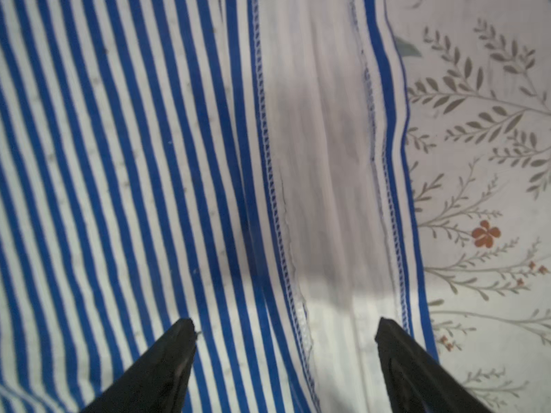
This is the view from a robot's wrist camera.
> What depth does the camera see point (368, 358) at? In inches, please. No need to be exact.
5 inches
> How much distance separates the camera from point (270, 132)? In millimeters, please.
109 millimeters
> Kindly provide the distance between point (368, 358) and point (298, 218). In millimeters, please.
82 millimeters
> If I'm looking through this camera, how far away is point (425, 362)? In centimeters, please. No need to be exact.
7 centimeters
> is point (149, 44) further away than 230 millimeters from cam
no
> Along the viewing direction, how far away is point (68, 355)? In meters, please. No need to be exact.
0.12 meters
